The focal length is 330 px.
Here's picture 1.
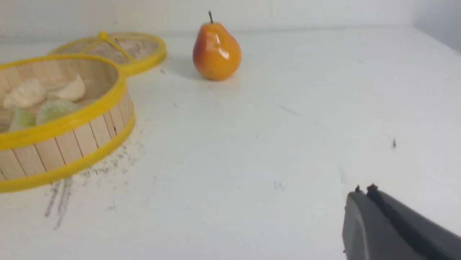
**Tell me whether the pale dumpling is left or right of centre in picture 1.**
Left

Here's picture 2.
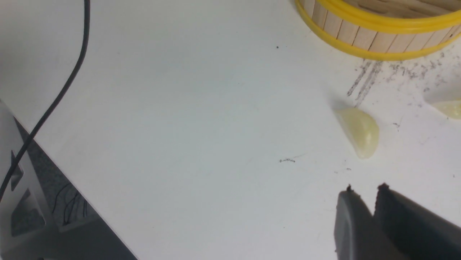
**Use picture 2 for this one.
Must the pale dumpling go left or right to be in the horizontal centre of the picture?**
Left

